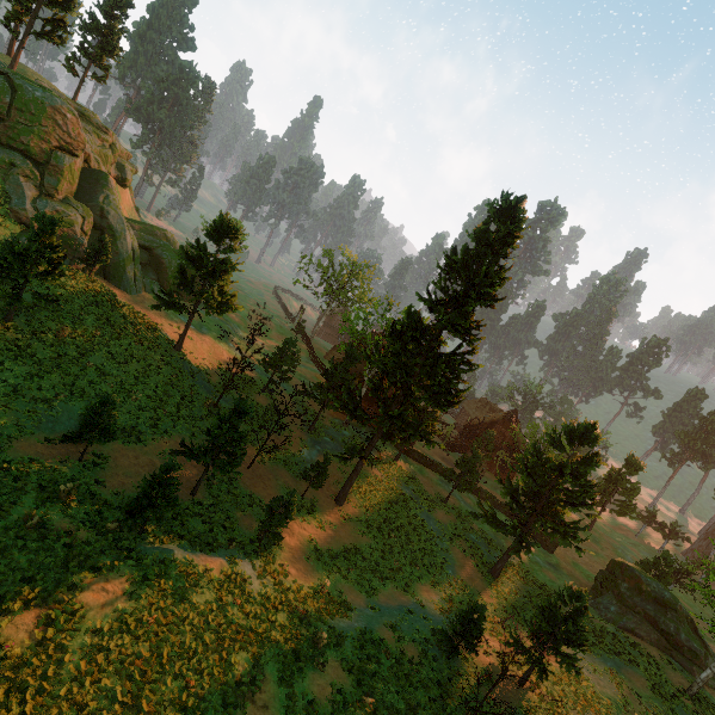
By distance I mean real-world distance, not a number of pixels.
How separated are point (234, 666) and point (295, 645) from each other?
128 inches

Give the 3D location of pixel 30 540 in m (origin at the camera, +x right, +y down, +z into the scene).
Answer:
(-10.92, 6.10, 13.13)

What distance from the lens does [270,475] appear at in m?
27.7

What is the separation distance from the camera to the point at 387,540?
92.8 ft

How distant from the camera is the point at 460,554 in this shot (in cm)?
3022

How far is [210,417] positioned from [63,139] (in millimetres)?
23946

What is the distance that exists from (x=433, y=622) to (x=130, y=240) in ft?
128

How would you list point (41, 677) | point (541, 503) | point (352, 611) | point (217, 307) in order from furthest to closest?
point (217, 307) → point (541, 503) → point (352, 611) → point (41, 677)

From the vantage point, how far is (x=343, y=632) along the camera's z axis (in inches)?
727

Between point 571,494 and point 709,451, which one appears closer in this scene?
point 571,494

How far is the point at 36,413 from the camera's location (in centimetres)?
1863

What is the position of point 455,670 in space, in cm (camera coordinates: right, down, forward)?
(493, 1566, 1923)

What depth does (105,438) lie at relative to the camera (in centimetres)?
1837

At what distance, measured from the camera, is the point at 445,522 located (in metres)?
33.2

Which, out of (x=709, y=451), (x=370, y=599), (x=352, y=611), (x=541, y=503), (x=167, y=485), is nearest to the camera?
(x=167, y=485)

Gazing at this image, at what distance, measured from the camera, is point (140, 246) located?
40.9 m

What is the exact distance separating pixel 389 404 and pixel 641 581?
81.1 feet

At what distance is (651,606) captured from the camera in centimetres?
2907

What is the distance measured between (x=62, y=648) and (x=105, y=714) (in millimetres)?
2111

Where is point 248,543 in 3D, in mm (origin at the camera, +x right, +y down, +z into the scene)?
(-5788, 9966, 20746)

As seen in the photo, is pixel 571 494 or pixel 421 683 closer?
pixel 421 683

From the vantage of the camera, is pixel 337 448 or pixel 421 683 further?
pixel 337 448

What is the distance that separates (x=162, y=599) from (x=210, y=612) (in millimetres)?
1877
